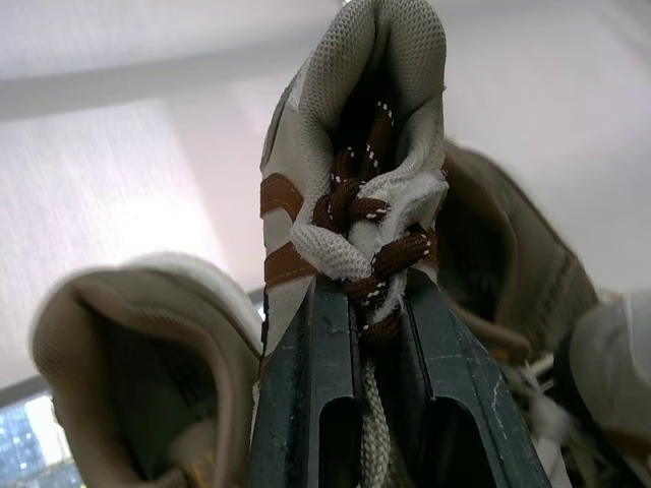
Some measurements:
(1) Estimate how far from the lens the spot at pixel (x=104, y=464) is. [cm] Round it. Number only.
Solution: 14
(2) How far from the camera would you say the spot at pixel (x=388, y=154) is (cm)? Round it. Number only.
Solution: 10
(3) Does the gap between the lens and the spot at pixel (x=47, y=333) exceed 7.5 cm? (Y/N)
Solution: Y.
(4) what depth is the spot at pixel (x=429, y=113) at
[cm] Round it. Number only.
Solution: 9
